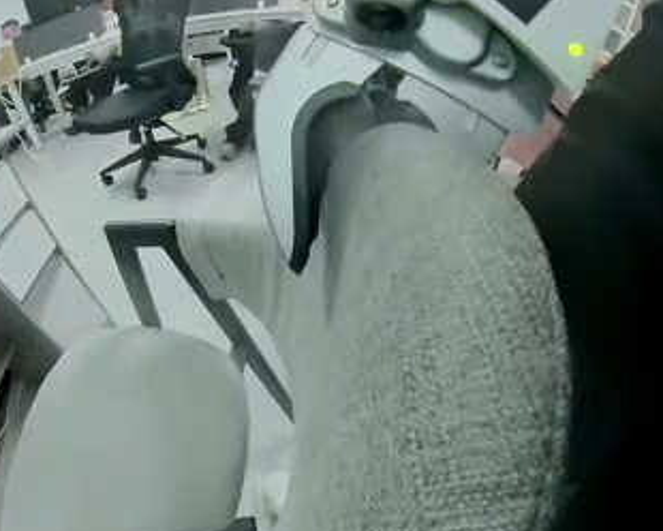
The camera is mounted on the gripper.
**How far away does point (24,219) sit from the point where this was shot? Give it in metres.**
It's roughly 0.614 m from the lens.

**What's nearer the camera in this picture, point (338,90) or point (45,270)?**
Going with point (338,90).

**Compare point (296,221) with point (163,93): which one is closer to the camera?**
Pretty sure it's point (296,221).

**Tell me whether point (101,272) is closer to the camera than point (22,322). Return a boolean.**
False

